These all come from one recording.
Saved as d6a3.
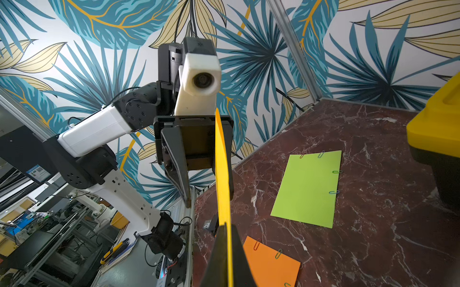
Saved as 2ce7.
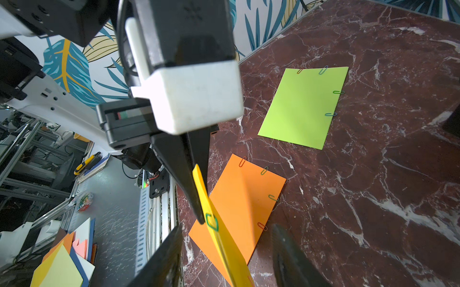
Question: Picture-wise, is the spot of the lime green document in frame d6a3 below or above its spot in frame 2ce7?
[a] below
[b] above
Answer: a

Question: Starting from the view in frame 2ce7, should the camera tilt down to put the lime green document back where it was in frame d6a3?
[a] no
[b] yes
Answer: a

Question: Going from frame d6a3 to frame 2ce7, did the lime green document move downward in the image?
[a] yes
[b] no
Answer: b

